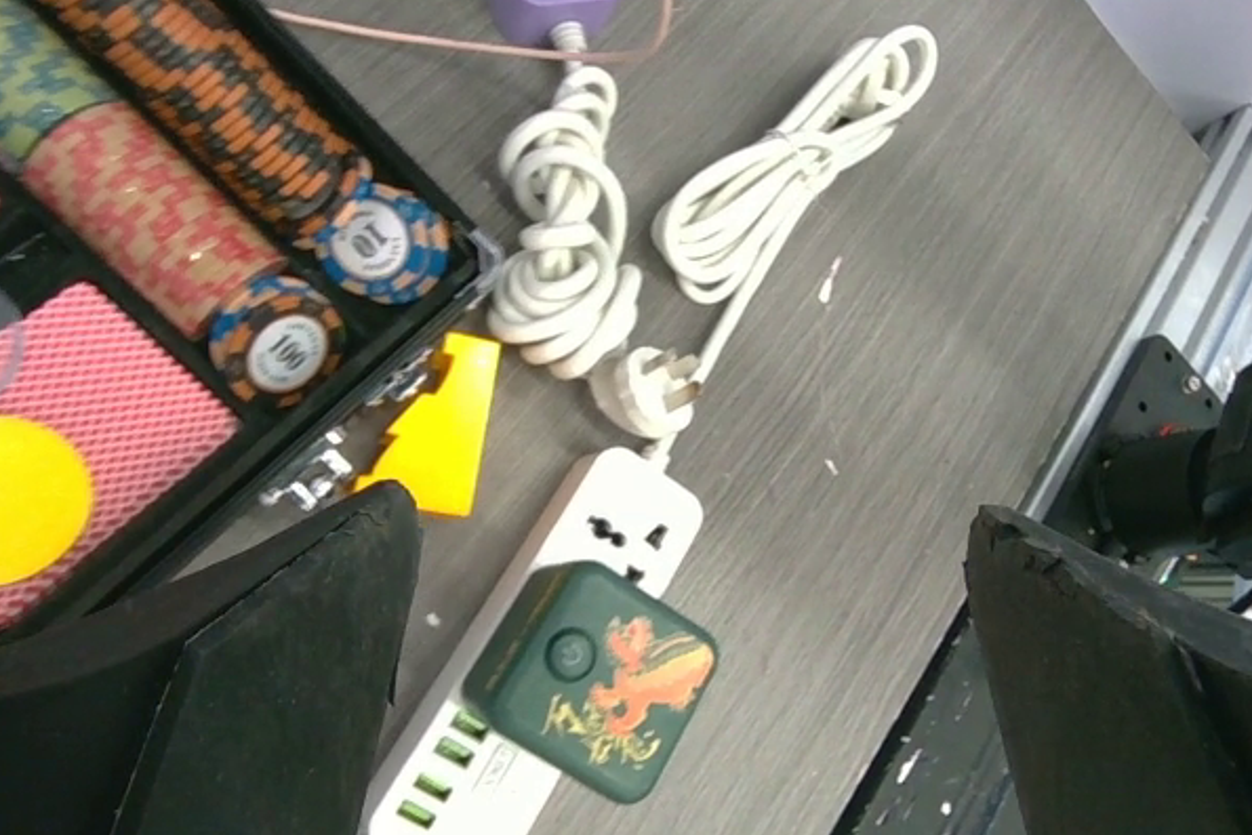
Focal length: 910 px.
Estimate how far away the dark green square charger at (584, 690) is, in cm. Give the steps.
True size ≈ 5.5 cm
Endpoints: (542, 761), (643, 593)
Size in the image = √((643 − 542)² + (761 − 593)²) = 196 px
Depth = focal length × true size ÷ size in the image = 910 × 5.5 ÷ 196 = 25.5 cm
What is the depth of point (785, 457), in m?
0.411
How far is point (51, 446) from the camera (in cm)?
26.9
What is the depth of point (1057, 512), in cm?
46.9
